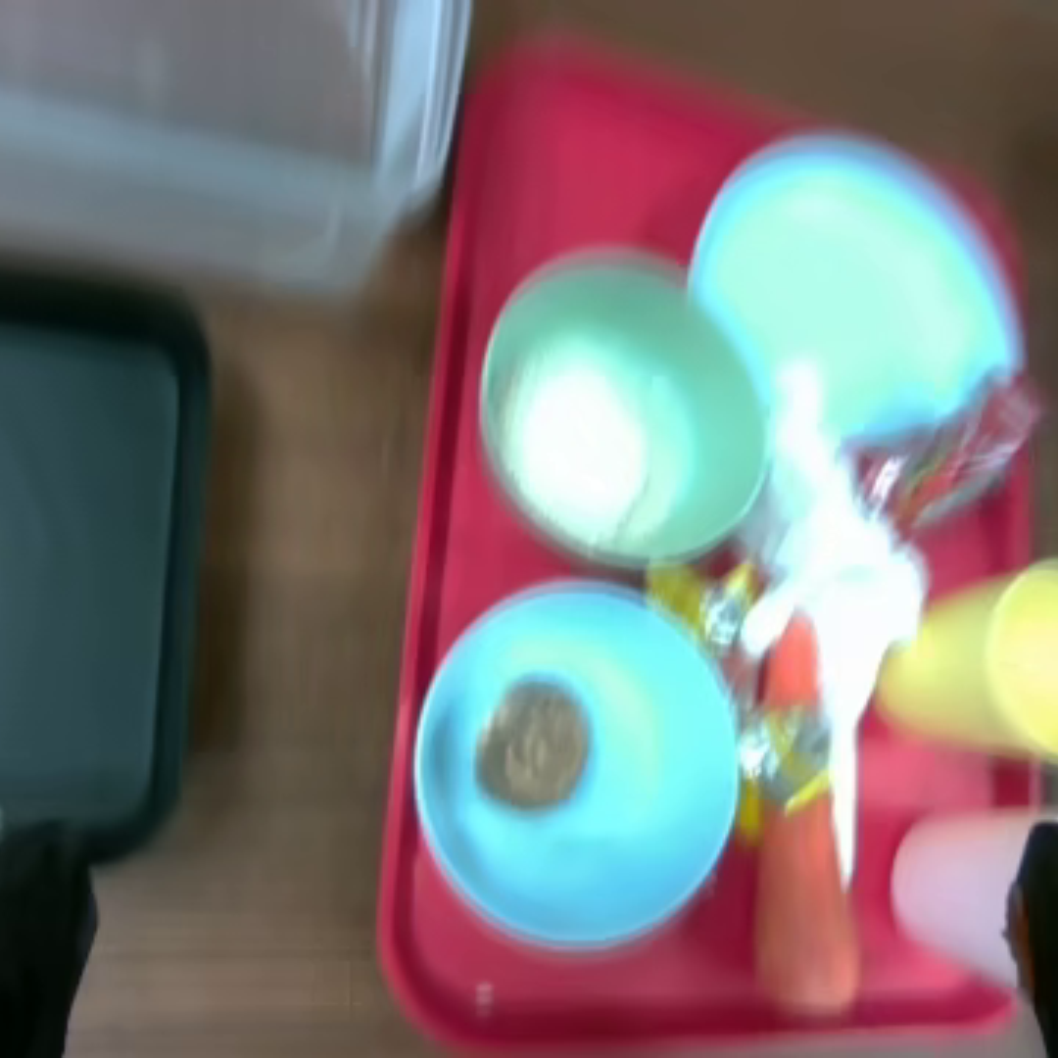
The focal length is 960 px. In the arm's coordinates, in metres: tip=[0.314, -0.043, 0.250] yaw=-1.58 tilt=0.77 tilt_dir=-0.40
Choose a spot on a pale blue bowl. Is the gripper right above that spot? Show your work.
Pale blue bowl: pixel (574, 871)
Where the gripper would land: (294, 798)
Error right in the image ~ 0.101 m
Error up in the image ~ -0.026 m
Image right, in the arm's axes = (cos(yaw), sin(yaw)) = (cos(-1.58), sin(-1.58)) = (-0.009, -1.000)
Image up, in the arm's axes = (-sin(yaw), cos(yaw)) = (1.000, -0.009)
Move = error right * image right + error up * image up = 0.101 * (-0.009, -1.000) + (-0.026) * (1.000, -0.009) = (-0.027, -0.101) m
Goal = tip + move = (0.314, -0.043) + (-0.027, -0.101) = (0.287, -0.144) m
Distance to move = sqrt((-0.027)**2 + (-0.101)**2) = 0.105 m
Lined up (within 0.02 m)? 0.105 >= 0.02, so no
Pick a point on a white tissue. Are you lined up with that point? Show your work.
White tissue: pixel (841, 571)
Where the gripper would land: (294, 798)
Error right in the image ~ 0.198 m
Error up in the image ~ 0.087 m
Image right, in the arm's axes = (cos(yaw), sin(yaw)) = (cos(-1.58), sin(-1.58)) = (-0.009, -1.000)
Image up, in the arm's axes = (-sin(yaw), cos(yaw)) = (1.000, -0.009)
Move = error right * image right + error up * image up = 0.198 * (-0.009, -1.000) + 0.087 * (1.000, -0.009) = (0.085, -0.199) m
Goal = tip + move = (0.314, -0.043) + (0.085, -0.199) = (0.399, -0.242) m
Distance to move = sqrt(0.085**2 + (-0.199)**2) = 0.216 m
Lined up (within 0.02 m)? 0.216 >= 0.02, so no
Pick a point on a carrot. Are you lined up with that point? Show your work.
Carrot: pixel (803, 927)
Where the gripper would land: (294, 798)
Error right in the image ~ 0.183 m
Error up in the image ~ -0.046 m
Image right, in the arm's axes = (cos(yaw), sin(yaw)) = (cos(-1.58), sin(-1.58)) = (-0.009, -1.000)
Image up, in the arm's axes = (-sin(yaw), cos(yaw)) = (1.000, -0.009)
Move = error right * image right + error up * image up = 0.183 * (-0.009, -1.000) + (-0.046) * (1.000, -0.009) = (-0.048, -0.183) m
Goal = tip + move = (0.314, -0.043) + (-0.048, -0.183) = (0.266, -0.226) m
Distance to move = sqrt((-0.048)**2 + (-0.183)**2) = 0.189 m
Lined up (within 0.02 m)? 0.189 >= 0.02, so no
